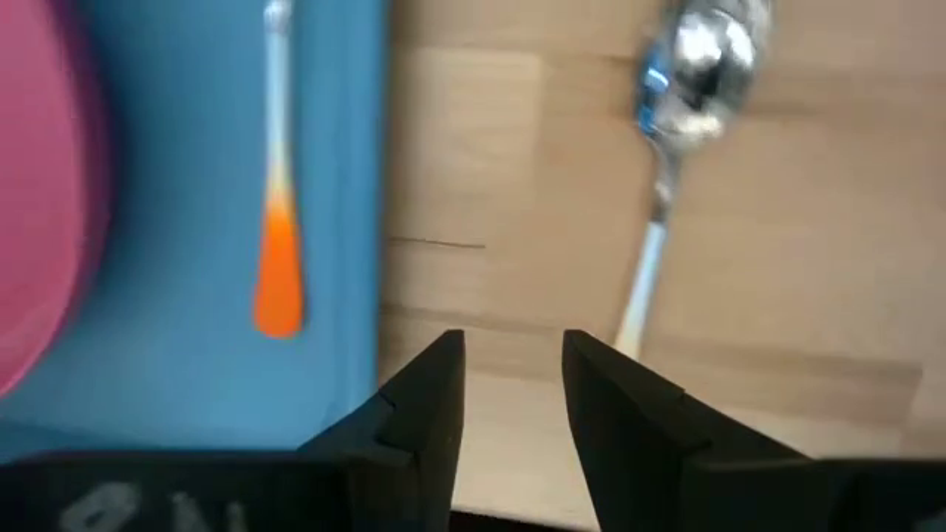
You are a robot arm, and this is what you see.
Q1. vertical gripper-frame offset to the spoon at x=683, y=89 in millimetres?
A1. up by 55

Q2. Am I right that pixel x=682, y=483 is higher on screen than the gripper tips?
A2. Nope.

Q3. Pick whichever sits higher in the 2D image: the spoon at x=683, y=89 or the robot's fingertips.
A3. The spoon at x=683, y=89.

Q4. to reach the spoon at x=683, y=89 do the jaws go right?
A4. Yep.

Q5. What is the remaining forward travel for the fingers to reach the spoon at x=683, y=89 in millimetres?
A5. 59

